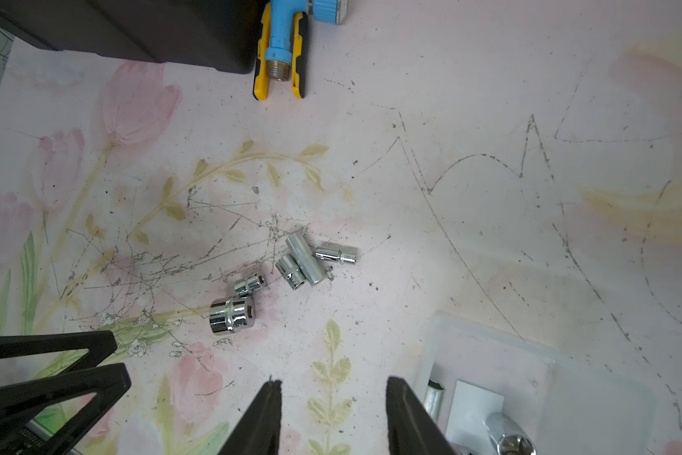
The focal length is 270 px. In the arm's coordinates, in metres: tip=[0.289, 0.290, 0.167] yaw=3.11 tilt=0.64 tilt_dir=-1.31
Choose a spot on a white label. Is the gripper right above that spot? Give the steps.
White label: at (475, 416)
Spot straight below the gripper: (368, 326)
Gap right in the picture ~ 0.084 m
Gap up in the picture ~ -0.062 m
Picture right, in the arm's axes = (cos(yaw), sin(yaw)) = (cos(3.11), sin(3.11)) = (-1.000, 0.032)
Picture up, in the arm's axes = (-sin(yaw), cos(yaw)) = (-0.032, -1.000)
Move = gap right * picture right + gap up * picture up = 0.084 * (-1.000, 0.032) + (-0.062) * (-0.032, -1.000) = (-0.082, 0.065) m
New position = tip + move = (0.289, 0.290) + (-0.082, 0.065) = (0.207, 0.355) m
Distance to move = sqrt((-0.082)**2 + 0.065**2) = 0.105 m
Lined up (within 0.02 m)? 0.105 >= 0.02, so no
